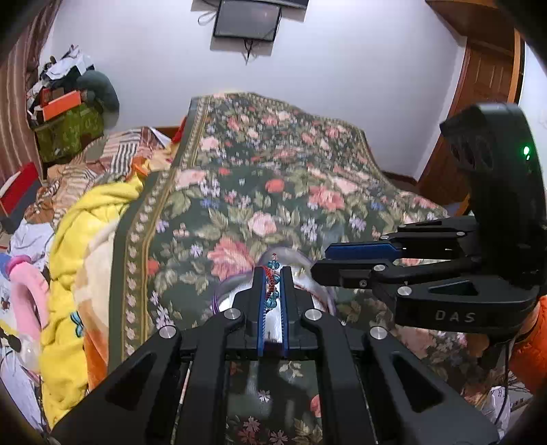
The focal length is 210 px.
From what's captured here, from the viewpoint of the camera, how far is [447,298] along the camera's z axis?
0.06 metres

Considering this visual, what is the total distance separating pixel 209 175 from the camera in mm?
306

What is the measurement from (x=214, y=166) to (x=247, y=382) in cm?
30.6

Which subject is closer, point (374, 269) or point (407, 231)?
point (374, 269)

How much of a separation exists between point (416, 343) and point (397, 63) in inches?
77.35

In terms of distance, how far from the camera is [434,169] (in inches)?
66.92

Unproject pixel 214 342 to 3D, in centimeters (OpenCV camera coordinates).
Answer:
(-2.1, 4.2, 6.1)

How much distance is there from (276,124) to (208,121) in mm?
257

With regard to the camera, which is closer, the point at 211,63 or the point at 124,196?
the point at 124,196

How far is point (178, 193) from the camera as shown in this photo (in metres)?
0.27

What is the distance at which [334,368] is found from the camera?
0.167 ft

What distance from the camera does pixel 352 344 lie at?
6.4 cm

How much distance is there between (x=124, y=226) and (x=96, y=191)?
0.17m

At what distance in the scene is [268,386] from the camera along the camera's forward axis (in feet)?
0.41

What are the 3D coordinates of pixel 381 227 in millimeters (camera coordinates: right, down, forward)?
(166, 10, 296)

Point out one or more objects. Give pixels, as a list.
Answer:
- orange sleeve [528, 346]

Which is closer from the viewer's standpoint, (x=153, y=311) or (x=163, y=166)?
(x=153, y=311)

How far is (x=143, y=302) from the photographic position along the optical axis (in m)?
0.17
